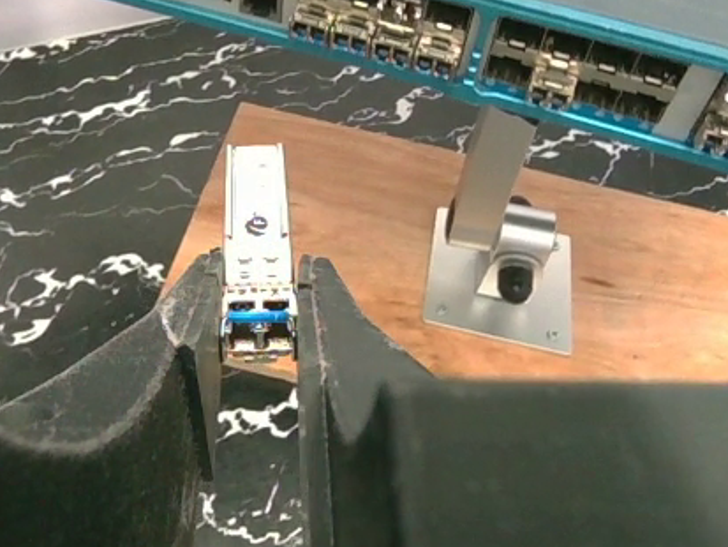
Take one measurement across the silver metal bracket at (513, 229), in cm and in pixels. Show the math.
True size: about 7.9 cm
Opposite edges: (436, 220), (562, 235)
Size in pixels = sqrt((562 - 436)^2 + (235 - 220)^2) = 127 px
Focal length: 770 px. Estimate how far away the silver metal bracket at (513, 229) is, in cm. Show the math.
Depth = focal length * true size / size in pixels = 770 * 7.9 / 127 = 47.9 cm
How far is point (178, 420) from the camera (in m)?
0.079
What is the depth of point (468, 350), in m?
0.493
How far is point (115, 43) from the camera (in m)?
0.677
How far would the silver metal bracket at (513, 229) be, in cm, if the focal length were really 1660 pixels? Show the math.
Depth = focal length * true size / size in pixels = 1660 * 7.9 / 127 = 103.3 cm
